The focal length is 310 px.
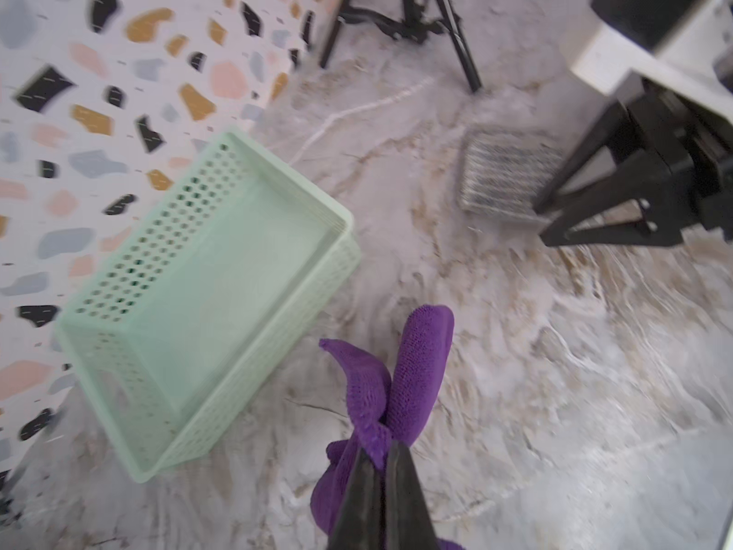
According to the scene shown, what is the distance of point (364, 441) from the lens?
0.086 metres

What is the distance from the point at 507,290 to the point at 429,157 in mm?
205

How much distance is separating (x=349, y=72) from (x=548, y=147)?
34.0 centimetres

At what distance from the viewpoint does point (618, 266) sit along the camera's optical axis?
319 mm

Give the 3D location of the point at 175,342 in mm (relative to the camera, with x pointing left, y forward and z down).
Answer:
(268, 451, 90)

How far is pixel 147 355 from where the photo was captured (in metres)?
0.457

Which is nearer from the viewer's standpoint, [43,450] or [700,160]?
[700,160]

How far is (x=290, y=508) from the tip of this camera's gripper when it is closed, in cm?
32.7

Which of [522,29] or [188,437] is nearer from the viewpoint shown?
[188,437]

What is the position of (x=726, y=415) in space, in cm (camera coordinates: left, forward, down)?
(-33.1, 25.6, 12.1)

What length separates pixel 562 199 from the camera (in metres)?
0.239

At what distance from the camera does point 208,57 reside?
47.0cm

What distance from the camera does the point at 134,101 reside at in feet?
1.386

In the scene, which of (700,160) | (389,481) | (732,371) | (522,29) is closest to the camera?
(389,481)

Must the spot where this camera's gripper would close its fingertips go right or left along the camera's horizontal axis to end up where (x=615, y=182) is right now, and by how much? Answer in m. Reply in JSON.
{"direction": "right", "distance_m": 0.150}

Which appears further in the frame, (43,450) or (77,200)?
(43,450)

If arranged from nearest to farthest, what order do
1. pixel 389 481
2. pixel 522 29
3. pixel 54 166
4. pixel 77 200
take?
pixel 389 481 → pixel 54 166 → pixel 77 200 → pixel 522 29

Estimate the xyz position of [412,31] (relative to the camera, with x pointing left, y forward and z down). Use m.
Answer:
(-0.072, 0.477, -0.349)

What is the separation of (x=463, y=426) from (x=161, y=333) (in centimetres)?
42.9

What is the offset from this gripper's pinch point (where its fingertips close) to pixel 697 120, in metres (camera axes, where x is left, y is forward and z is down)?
(-0.183, 0.072, -0.136)

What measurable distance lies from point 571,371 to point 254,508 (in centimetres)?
37.7

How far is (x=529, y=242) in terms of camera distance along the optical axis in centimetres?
35.6

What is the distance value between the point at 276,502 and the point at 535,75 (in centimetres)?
61.1

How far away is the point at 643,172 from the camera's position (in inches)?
6.75

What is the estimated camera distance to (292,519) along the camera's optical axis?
339mm

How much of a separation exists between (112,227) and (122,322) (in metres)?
0.129

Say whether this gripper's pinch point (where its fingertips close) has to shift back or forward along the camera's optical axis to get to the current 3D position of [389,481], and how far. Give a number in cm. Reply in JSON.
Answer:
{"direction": "back", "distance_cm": 2.0}
